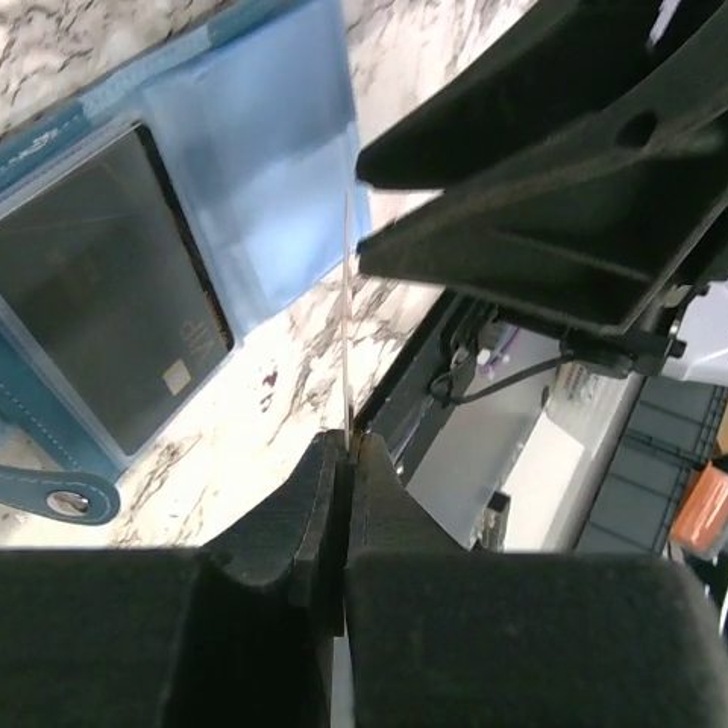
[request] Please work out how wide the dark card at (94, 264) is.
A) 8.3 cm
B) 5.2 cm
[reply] B
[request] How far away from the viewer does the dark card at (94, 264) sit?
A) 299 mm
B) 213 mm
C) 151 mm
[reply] C
